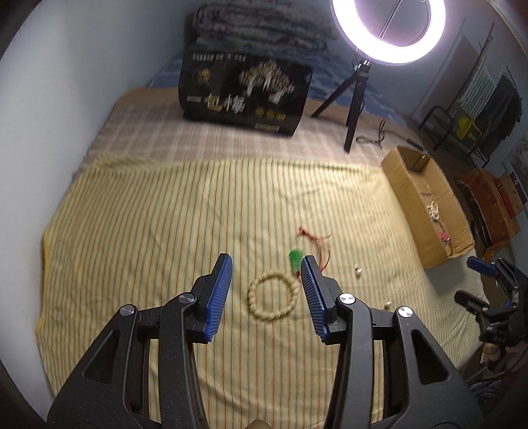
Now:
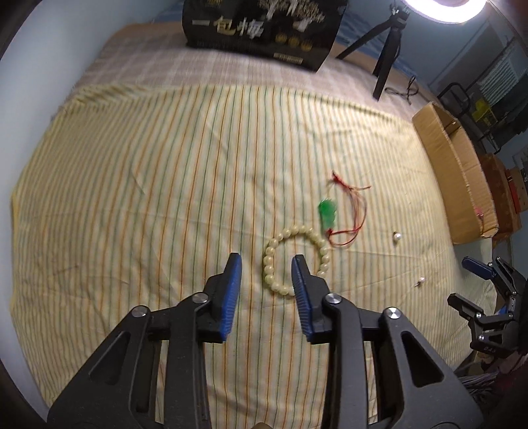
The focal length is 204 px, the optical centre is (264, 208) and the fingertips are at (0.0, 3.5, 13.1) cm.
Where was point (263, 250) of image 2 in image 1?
[248, 287]
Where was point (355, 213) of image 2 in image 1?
[320, 257]
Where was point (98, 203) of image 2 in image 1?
[126, 253]
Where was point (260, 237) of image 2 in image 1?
[245, 278]
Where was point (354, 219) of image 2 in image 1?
[319, 261]
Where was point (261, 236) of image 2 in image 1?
[246, 278]
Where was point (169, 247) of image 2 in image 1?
[182, 286]
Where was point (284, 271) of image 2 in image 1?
[264, 302]
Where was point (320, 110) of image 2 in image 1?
[292, 175]
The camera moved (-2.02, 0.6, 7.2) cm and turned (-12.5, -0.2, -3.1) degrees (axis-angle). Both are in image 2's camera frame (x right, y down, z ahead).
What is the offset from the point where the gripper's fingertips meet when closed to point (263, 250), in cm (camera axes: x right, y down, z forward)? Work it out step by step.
Match in image 1: (248, 287)
Lens distortion: too large to triangulate
Estimated depth: about 16.3 cm
Right of the camera = (x - centre x) * depth / focal length = (263 - 264) * 16.3 / 204 = -0.1 cm
Down from the camera = (y - centre y) * depth / focal length = (250 - 208) * 16.3 / 204 = 3.4 cm
From the fingertips = (right, down, depth) - fingertips = (-0.1, 3.4, 16.3) - (0.0, 3.5, 13.1) = (-0.1, -0.1, 3.2) cm
Between the fingers? no
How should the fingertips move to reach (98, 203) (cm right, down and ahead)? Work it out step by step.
Match in image 1: (126, 253)
Lens distortion: too large to triangulate
Estimated depth: about 13.9 cm
Right of the camera: about -15.1 cm
Down from the camera: about -0.5 cm
From the fingertips = (right, down, depth) - fingertips = (-15.1, -0.5, 13.9) - (0.0, 3.5, 13.1) = (-15.1, -4.0, 0.8) cm
Between the fingers? no
